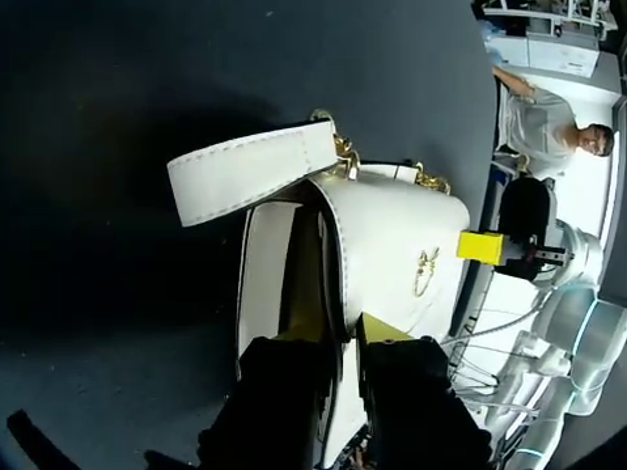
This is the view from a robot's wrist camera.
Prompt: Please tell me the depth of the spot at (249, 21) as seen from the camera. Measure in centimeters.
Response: approximately 8.7 centimeters

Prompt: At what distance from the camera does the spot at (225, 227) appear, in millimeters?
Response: approximately 113 millimeters

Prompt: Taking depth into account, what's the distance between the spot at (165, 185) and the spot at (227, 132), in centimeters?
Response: approximately 3.2 centimeters

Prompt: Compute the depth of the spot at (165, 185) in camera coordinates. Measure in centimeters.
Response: approximately 8.8 centimeters

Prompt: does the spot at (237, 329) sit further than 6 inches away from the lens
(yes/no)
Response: no

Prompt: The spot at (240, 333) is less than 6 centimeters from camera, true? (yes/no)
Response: no

